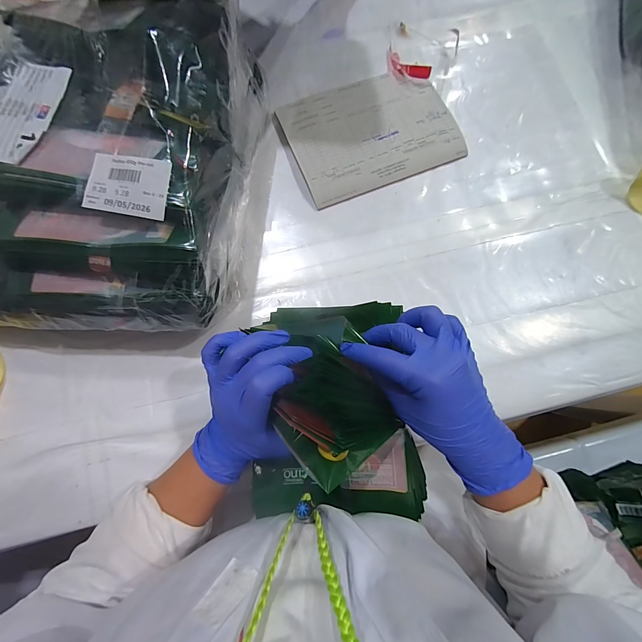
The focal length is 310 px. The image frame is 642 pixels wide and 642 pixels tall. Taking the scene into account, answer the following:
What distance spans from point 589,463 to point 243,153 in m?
0.74

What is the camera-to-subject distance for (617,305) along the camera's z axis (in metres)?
0.36

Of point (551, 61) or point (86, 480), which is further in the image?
point (551, 61)

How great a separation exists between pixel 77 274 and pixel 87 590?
0.26m

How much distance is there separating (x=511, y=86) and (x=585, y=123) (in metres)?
0.11

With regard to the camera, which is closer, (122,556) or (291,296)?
(122,556)

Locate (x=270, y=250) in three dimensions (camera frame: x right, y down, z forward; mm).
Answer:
(-62, -88, 391)

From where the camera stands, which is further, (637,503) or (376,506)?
(637,503)

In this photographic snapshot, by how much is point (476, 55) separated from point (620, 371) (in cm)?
45.8

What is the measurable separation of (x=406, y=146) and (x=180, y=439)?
447 mm

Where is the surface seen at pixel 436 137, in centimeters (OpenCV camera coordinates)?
(15.1, -24.0, 41.2)

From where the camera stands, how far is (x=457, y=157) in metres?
0.42

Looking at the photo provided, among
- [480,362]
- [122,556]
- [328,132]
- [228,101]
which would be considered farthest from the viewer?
[328,132]

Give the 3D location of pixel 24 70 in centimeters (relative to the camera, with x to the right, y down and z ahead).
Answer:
(-27.7, -23.4, 29.4)

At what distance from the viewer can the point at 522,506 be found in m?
0.23

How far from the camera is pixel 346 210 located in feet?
1.32

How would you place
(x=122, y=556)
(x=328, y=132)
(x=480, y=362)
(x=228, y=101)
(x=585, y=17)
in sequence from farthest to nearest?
(x=585, y=17) > (x=328, y=132) > (x=480, y=362) > (x=228, y=101) > (x=122, y=556)

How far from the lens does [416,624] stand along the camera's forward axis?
6.35 inches

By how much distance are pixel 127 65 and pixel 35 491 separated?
16.99 inches

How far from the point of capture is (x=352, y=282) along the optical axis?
37.8 cm

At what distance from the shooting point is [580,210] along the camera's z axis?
1.291 feet

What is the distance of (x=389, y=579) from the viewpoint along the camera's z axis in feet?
0.60

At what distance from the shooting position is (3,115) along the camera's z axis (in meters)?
0.28
